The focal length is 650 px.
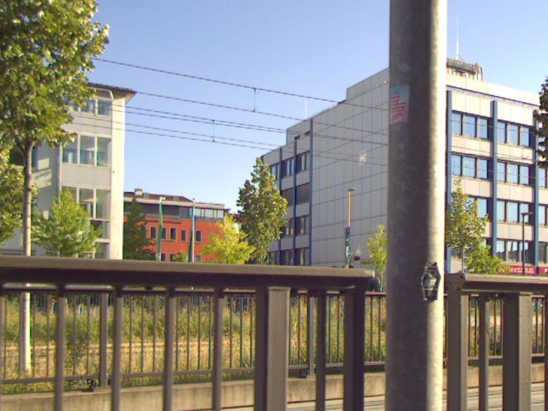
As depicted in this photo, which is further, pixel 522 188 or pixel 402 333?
pixel 522 188

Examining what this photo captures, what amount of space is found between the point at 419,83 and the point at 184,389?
18.2ft

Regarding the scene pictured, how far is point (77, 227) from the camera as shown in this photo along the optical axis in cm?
4000

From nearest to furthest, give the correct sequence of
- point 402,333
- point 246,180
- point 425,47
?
point 402,333
point 425,47
point 246,180

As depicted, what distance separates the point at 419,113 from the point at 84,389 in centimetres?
538

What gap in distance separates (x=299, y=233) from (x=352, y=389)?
2445 inches

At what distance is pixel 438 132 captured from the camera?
1.82m

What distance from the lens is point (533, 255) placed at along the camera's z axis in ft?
186

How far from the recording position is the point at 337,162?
57931 millimetres

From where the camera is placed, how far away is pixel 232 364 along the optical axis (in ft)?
24.2

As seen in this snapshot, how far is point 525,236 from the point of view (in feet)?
187

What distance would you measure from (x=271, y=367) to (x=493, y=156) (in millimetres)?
51018

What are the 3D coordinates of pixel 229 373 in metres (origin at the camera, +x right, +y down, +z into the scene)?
(-0.54, 1.96, 7.72)

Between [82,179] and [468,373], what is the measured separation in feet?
110

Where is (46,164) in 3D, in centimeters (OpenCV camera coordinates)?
(-1335, -220, 3952)

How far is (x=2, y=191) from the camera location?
67.8 feet

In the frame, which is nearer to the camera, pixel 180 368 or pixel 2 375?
pixel 2 375

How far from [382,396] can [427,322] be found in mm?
6451

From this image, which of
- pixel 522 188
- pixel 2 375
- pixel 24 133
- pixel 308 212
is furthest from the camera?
pixel 308 212

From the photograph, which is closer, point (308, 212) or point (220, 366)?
point (220, 366)

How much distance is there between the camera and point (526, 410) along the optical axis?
29.6 ft

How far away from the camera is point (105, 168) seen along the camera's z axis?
39.6 m

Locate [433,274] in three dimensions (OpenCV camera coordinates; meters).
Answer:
(0.48, 0.20, 1.92)
